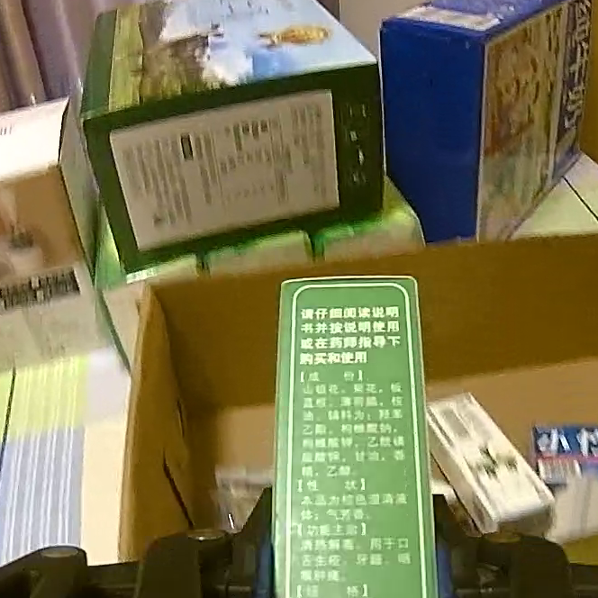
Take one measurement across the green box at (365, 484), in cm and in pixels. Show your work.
Actual size ≈ 2.9 cm
Edges: (273, 484), (430, 484)
Size in pixels = 430 - 273 = 157 px
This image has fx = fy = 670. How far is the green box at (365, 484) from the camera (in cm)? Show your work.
Depth = focal length · actual size / size in pixels = 670 · 2.9 / 157 = 12.4 cm
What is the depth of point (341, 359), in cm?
13.6
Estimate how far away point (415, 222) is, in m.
0.522
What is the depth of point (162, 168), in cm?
43.2
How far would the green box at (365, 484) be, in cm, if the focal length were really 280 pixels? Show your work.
Depth = focal length · actual size / size in pixels = 280 · 2.9 / 157 = 5.2 cm
